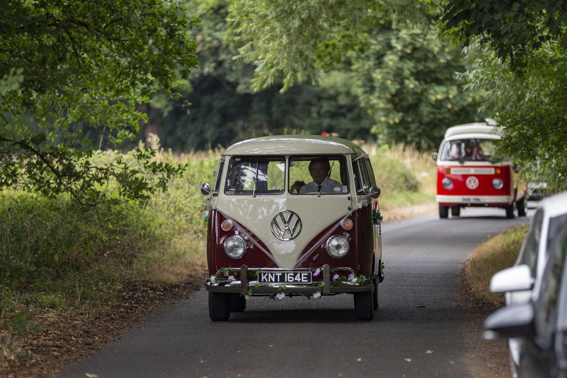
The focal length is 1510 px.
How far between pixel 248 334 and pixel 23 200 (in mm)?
8160

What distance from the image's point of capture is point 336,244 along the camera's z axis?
665 inches

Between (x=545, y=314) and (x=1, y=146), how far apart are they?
8.47m

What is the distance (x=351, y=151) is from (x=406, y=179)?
4544 cm

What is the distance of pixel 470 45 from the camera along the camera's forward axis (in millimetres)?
29635

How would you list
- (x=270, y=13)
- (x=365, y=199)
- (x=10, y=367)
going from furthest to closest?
(x=270, y=13) → (x=365, y=199) → (x=10, y=367)

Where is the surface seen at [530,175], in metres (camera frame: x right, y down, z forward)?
(5.23, -0.28, 32.00)

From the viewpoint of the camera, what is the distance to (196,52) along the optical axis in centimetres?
2328

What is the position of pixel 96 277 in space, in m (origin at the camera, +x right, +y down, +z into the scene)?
(-2.70, 1.28, 21.71)

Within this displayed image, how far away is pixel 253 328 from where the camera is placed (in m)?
16.9

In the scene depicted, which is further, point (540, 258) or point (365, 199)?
point (365, 199)

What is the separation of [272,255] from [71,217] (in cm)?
751

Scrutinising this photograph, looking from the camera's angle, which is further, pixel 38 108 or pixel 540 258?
pixel 38 108

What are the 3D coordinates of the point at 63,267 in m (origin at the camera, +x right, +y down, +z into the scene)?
(-3.21, 1.14, 22.05)

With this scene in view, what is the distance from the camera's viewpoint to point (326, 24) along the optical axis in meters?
35.6

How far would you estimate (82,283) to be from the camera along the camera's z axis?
2063 cm

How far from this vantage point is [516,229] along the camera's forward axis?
35250mm

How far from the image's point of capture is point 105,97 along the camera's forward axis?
924 inches

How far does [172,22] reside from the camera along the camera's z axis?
22262 mm

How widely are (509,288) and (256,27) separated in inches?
1023

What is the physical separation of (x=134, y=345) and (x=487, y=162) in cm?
3295

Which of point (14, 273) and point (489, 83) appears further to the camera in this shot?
point (489, 83)

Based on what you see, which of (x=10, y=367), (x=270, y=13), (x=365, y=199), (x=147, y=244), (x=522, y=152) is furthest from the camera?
(x=270, y=13)
